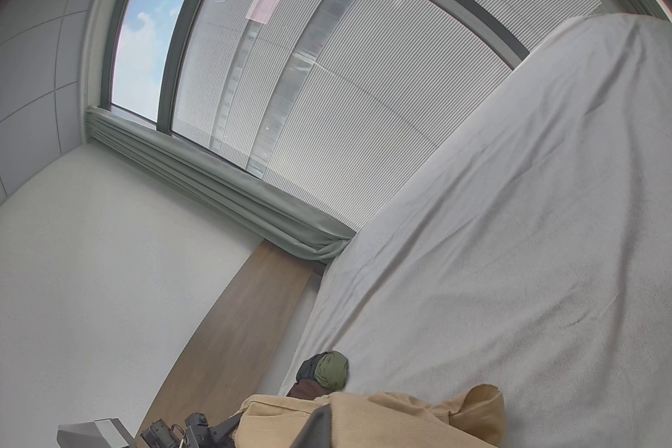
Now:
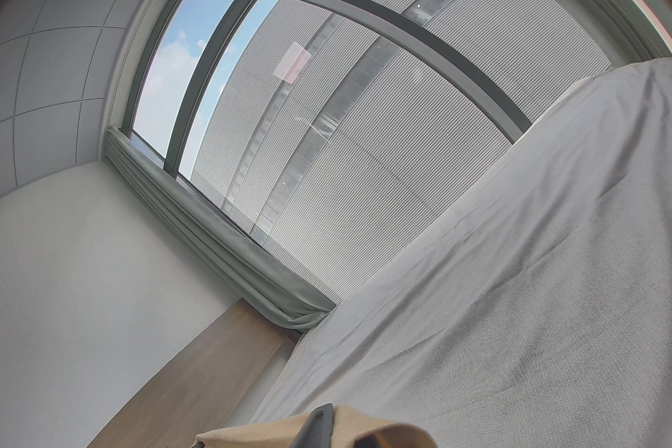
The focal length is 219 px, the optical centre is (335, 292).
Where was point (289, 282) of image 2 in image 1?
[309, 215]
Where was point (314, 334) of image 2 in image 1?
[340, 260]
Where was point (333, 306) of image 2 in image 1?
[353, 233]
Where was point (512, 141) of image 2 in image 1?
[511, 67]
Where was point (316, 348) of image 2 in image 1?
[350, 268]
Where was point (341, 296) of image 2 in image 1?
[359, 224]
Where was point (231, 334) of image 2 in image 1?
[261, 273]
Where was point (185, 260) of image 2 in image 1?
[199, 214]
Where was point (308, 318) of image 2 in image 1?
[331, 247]
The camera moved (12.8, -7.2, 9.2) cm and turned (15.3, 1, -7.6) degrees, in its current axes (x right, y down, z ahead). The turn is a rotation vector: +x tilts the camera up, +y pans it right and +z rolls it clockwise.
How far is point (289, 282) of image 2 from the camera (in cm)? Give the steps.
In image 1: (309, 215)
Lens distortion: small
With the camera's turn undone = (309, 215) rotated by (-15.3, -1, 7.6) degrees = (313, 273)
Disparity in x = 313 − 289 = 24 px
Pixels from centre = 313 − 335 = -22 px
Depth = (focal length × move right − pixels from centre × move ahead) ÷ disparity = (219 × 12.8 − (-22) × 9.2) ÷ 24 = (2803.2 − (-202.4)) ÷ 24 = 3005.6 ÷ 24 = 125.2 cm
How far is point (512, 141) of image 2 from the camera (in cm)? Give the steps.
In image 1: (511, 67)
Lens distortion: too large to triangulate
Depth ≈ 66.7 cm
